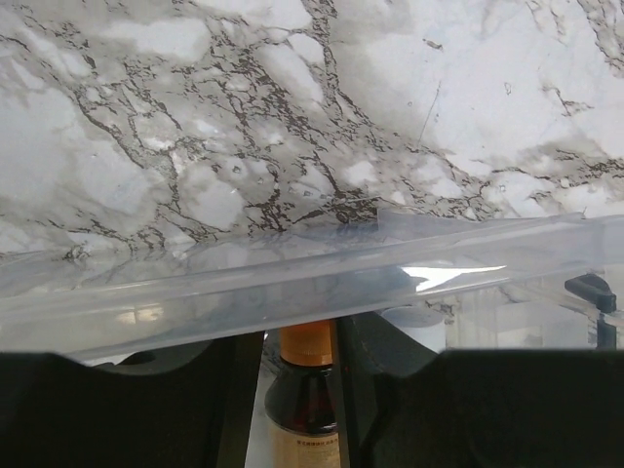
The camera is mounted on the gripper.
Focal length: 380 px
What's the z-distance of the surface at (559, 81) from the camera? 20.1 centimetres
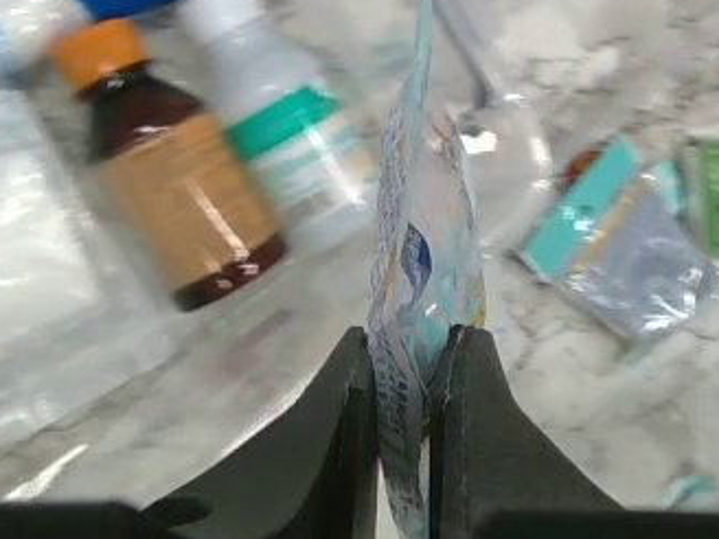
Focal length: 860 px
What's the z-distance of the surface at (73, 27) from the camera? 29.2 centimetres
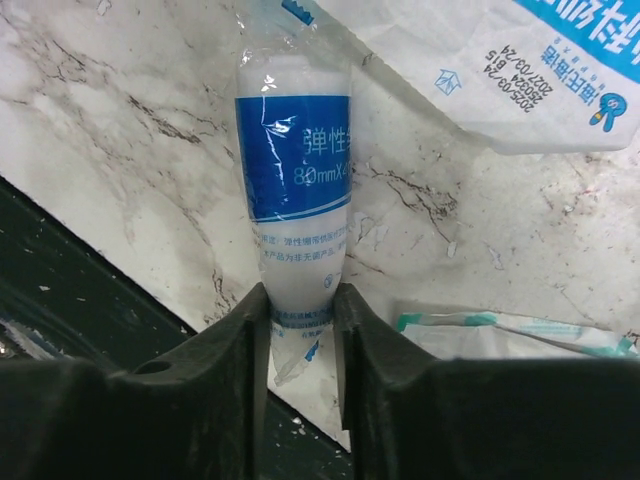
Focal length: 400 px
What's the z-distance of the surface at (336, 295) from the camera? 13.2 centimetres
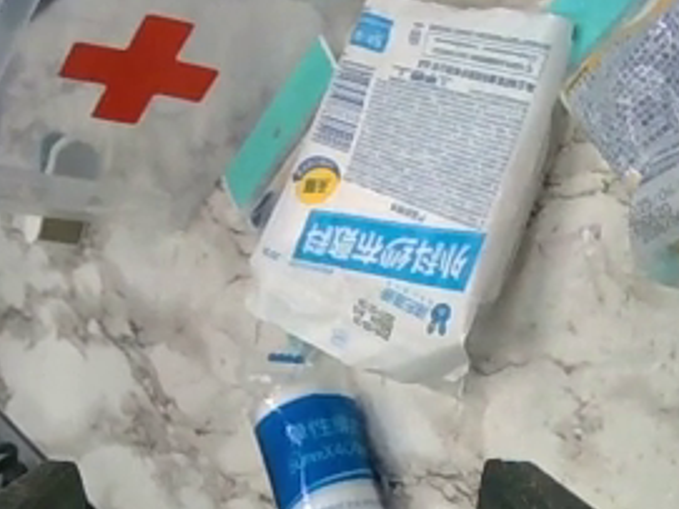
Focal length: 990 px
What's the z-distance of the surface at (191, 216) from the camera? 45.5 centimetres
